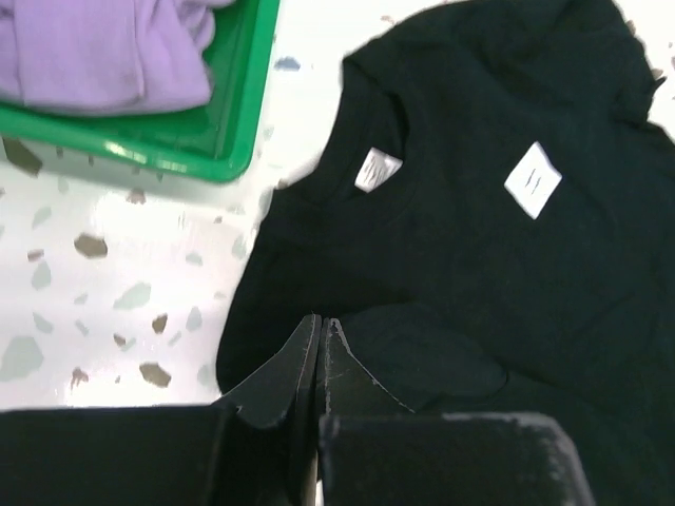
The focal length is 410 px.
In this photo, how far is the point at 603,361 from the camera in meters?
0.40

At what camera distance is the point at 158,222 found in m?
0.27

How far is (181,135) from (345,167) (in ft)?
0.38

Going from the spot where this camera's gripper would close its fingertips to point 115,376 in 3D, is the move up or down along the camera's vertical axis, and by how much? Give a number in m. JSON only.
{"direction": "down", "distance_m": 0.052}

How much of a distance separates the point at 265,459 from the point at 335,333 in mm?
74

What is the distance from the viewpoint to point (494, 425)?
33 millimetres

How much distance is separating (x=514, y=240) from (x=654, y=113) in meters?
0.24

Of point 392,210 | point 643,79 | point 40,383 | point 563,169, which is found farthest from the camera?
point 643,79

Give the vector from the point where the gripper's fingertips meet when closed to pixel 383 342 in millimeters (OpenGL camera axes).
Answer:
(37, -39, -156)

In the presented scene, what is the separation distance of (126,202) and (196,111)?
0.08 m

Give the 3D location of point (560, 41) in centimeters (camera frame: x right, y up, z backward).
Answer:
(20.4, 20.3, -38.4)

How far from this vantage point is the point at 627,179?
41.3 cm

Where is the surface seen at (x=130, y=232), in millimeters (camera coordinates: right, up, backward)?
(-138, 15, -263)

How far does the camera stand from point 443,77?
13.16 inches

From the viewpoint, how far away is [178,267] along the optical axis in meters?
0.27

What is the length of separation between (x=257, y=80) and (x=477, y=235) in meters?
0.21

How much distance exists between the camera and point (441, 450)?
0.03 meters

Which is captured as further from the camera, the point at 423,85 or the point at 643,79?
the point at 643,79

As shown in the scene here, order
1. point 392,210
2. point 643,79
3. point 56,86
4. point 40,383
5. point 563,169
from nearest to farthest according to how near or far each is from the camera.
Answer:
point 56,86, point 40,383, point 392,210, point 563,169, point 643,79

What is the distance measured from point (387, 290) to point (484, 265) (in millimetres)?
94

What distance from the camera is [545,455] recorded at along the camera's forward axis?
0.103ft

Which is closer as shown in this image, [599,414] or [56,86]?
[56,86]

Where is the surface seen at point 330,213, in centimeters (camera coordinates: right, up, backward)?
(-1.0, 3.2, -30.3)

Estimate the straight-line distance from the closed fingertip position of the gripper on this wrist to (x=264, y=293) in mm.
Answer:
148

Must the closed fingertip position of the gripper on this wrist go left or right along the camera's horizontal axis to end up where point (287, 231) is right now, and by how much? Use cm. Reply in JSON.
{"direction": "left", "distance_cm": 3.2}

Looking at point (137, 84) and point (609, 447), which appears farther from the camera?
point (609, 447)

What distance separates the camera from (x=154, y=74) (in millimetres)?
230
